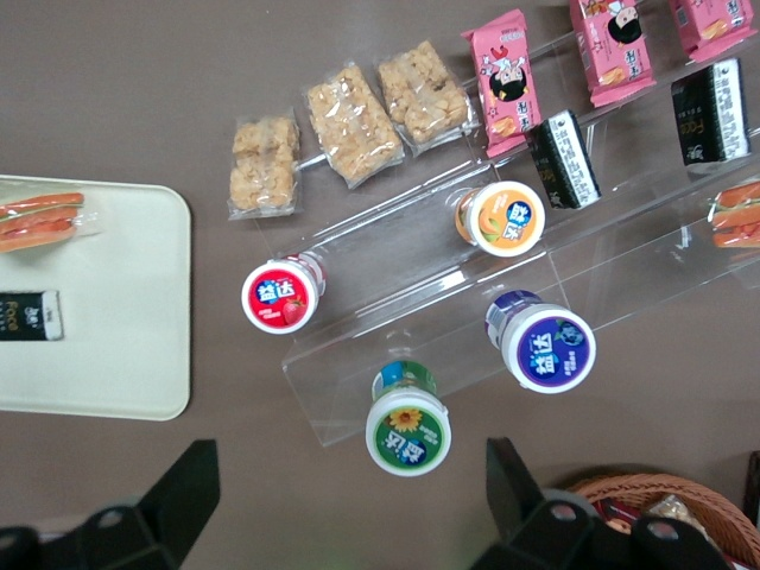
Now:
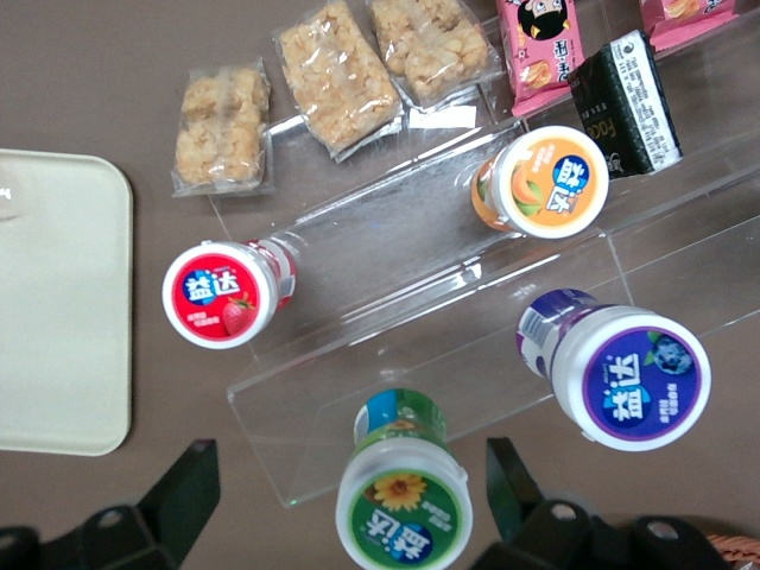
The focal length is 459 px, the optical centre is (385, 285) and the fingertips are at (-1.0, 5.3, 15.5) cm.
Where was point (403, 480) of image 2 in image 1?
[408, 412]
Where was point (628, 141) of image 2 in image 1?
[563, 186]
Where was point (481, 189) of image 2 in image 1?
[461, 217]
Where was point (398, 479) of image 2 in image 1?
[404, 412]
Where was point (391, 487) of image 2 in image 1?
[400, 417]
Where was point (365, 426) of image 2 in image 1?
[380, 385]
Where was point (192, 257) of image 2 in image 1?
[262, 271]
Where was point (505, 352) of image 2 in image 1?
[477, 334]
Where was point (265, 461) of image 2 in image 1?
[308, 412]
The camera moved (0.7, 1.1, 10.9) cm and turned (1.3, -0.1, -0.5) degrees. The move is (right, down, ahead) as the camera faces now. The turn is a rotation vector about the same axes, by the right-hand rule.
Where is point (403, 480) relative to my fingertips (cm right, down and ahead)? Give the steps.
Same point in image 1: (408, 412)
Lens distortion: small
With the camera's turn undone = (408, 412) rotated by (-1.3, 0.1, 0.5) degrees = (408, 423)
Disparity in y = 423 − 480 = -57 px
Pixels from centre = 423 − 285 = 138 px
Depth = (focal length × move down − pixels from centre × move ahead) / disparity = (459 × 1.1 − 138 × 10.9) / (-57) = (504.9 − 1504.2) / (-57) = -999.3 / (-57) = 17.5 cm
Right of the camera = (x − centre x) × depth / focal length = (403 − 385) × 17.5 / 459 = 0.7 cm
Down from the camera = (y − centre y) × depth / focal length = (480 − 285) × 17.5 / 459 = 7.4 cm
From the fingertips = (right, down, depth) − fingertips = (0.7, 7.4, 17.5) − (-1.0, 5.3, 15.5) = (1.7, 2.1, 2.0) cm
Would closing now pinch that exact spot? no
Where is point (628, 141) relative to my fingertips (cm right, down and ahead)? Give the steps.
Same point in image 1: (563, 186)
Lens distortion: small
With the camera's turn undone = (563, 186) rotated by (-1.3, 0.1, 0.5) degrees = (564, 198)
Disparity in x = 564 − 628 = -64 px
Pixels from centre = 564 − 385 = 179 px
Depth = (focal length × move right − pixels from centre × move ahead) / disparity = (459 × 0.7 − 179 × 10.9) / (-64) = (321.3 − 1951.1) / (-64) = -1629.8 / (-64) = 25.5 cm
Right of the camera ≈ 13.7 cm
Down from the camera ≈ -8.1 cm
From the fingertips = (right, down, depth) − fingertips = (13.7, -8.1, 25.5) − (-1.0, 5.3, 15.5) = (14.7, -13.4, 10.0) cm
Would closing now pinch that exact spot? no
